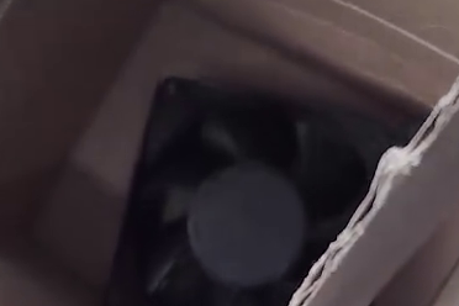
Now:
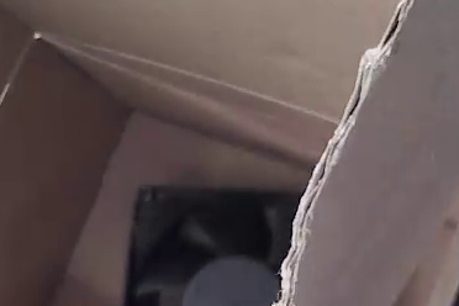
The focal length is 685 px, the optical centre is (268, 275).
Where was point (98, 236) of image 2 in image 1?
[113, 127]
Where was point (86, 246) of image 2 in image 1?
[101, 137]
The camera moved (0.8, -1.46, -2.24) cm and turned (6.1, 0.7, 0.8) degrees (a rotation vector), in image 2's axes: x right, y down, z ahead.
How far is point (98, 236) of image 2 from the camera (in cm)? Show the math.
In image 1: (113, 127)
Lens distortion: too large to triangulate
Depth: about 30.5 cm
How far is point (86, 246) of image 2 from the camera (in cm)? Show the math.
In image 1: (101, 137)
Lens distortion: too large to triangulate
Depth: about 30.6 cm
